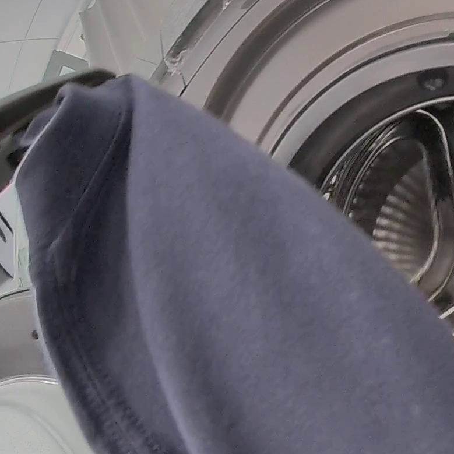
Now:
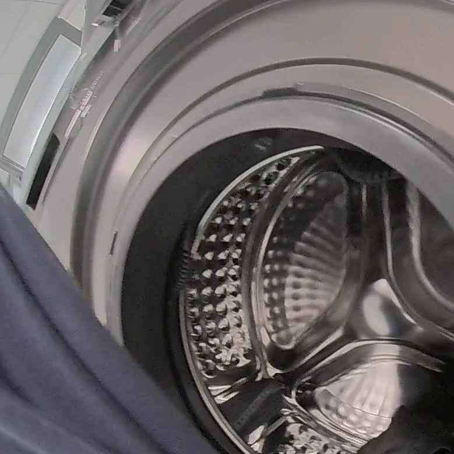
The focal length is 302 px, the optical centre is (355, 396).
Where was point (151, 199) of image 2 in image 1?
[307, 138]
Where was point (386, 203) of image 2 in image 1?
out of view
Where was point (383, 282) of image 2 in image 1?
out of view
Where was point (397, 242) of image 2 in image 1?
out of view
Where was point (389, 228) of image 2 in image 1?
out of view
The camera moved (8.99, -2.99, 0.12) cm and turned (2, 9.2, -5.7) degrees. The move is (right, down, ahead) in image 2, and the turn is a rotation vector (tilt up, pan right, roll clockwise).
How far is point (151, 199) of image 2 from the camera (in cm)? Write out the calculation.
Match in image 1: (307, 138)
Lens distortion: too large to triangulate
Estimated depth ≈ 14.5 cm
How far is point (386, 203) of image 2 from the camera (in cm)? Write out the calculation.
Match in image 1: out of view, so can't triangulate
Estimated depth ≈ 35.9 cm
